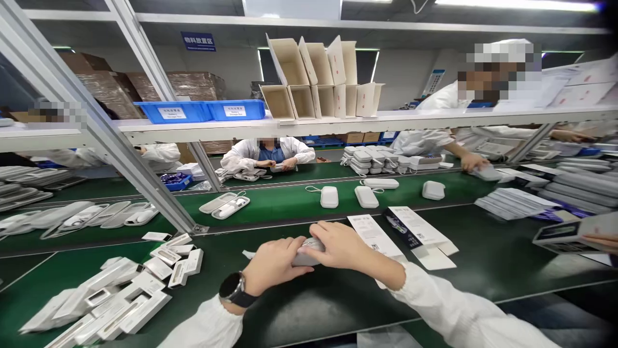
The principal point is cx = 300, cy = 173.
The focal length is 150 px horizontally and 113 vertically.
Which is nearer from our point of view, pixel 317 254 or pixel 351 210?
pixel 317 254

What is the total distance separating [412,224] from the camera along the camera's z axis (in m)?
0.536

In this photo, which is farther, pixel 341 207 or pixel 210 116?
pixel 341 207

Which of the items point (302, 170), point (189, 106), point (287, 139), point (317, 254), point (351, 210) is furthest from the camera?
point (302, 170)

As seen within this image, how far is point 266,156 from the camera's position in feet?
3.539

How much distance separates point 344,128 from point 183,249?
0.716 m

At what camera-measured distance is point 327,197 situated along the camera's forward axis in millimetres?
727

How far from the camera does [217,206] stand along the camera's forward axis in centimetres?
70.3

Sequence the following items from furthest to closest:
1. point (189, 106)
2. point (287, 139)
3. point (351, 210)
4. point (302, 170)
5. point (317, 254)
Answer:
point (302, 170) > point (287, 139) > point (351, 210) > point (189, 106) > point (317, 254)

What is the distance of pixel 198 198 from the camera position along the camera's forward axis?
2.654ft

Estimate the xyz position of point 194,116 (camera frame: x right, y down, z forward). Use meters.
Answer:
(-0.257, -0.184, 0.365)

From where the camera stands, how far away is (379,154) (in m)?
0.980

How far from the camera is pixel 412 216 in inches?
22.63

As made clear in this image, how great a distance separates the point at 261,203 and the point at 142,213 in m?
0.511

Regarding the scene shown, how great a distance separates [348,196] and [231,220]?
0.573 meters

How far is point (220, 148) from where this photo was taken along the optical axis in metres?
2.893

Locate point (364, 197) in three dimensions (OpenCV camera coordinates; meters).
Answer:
(0.311, 0.148, 0.722)

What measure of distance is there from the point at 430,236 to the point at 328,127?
0.577 metres

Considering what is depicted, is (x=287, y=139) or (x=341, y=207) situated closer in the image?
(x=341, y=207)

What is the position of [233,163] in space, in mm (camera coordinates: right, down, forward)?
(-405, -83, 914)

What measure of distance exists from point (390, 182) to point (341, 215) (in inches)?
17.15

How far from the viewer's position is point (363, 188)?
794 mm

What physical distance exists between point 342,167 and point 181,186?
3.557 feet
